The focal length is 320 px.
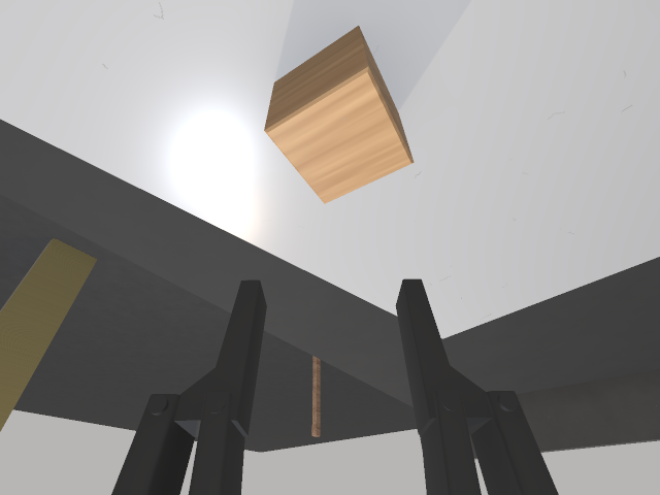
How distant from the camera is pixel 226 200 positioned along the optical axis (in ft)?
0.87

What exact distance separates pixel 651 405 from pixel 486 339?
1.250 ft

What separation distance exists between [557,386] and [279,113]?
78.3cm

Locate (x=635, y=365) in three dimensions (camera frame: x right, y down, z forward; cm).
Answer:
(54.5, 21.1, 57.9)

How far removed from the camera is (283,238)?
0.988 feet

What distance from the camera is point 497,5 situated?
0.548ft

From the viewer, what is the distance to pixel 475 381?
0.63 meters

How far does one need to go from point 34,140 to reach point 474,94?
11.54 inches

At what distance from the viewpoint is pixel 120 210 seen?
272 mm

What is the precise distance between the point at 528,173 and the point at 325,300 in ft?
0.80

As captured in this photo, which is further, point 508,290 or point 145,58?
point 508,290

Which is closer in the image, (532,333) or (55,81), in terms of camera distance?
(55,81)

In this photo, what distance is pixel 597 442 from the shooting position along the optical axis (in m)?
0.59

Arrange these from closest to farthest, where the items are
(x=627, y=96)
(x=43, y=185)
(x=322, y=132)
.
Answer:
(x=322, y=132) → (x=627, y=96) → (x=43, y=185)

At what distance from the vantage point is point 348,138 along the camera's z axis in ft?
0.53

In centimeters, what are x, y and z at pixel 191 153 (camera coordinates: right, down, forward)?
(-9.8, -6.7, 23.0)

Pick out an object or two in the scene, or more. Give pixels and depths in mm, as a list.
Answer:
- cube (337, 120): 153 mm

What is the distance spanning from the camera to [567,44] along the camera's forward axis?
0.18 metres
